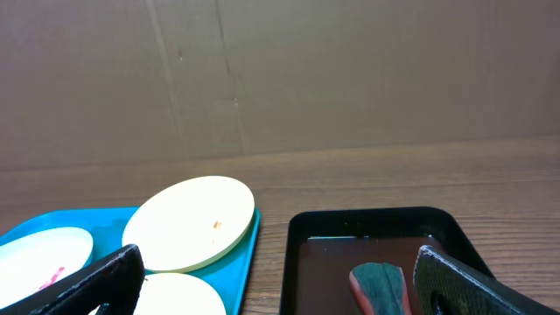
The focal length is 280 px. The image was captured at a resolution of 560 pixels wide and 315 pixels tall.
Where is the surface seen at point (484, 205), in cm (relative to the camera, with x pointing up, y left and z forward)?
(-6.8, -28.9, 39.2)

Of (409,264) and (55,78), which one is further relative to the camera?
(55,78)

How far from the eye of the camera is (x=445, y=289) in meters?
0.08

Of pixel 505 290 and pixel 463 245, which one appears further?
pixel 463 245

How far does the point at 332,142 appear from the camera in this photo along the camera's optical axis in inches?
24.60

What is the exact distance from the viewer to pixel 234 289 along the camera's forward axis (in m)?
0.31

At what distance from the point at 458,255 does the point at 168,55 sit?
60.8cm

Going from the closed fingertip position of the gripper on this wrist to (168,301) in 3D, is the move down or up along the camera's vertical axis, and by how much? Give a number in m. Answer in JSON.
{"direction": "down", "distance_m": 0.119}

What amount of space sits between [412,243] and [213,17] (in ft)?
1.72

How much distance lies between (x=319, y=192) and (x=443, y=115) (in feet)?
1.03

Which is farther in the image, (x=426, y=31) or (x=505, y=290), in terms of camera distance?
(x=426, y=31)

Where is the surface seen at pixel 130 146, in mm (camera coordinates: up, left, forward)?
(24, 362, 697)

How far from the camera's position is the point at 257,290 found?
310 millimetres

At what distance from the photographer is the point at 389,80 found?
559mm

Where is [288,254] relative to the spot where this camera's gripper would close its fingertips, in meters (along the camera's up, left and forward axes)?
(-0.073, -0.012, 0.217)

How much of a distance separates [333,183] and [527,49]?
42.7cm

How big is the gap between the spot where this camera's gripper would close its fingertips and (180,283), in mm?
260

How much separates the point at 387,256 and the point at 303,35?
0.42 m

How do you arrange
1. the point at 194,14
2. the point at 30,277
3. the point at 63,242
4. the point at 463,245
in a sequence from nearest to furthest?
the point at 463,245
the point at 30,277
the point at 63,242
the point at 194,14

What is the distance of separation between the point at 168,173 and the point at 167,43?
0.28 meters

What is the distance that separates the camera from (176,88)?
2.048ft

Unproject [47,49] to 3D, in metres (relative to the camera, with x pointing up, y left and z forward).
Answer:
(0.239, 0.513, 0.627)

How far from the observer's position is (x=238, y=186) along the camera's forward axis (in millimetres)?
454

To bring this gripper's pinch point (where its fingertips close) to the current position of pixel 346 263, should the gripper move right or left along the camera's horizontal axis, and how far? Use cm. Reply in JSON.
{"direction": "right", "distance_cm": 7.9}

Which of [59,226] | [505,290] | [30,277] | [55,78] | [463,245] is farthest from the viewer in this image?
[55,78]

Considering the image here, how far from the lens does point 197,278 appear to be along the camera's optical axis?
305mm

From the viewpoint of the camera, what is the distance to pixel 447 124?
1.895ft
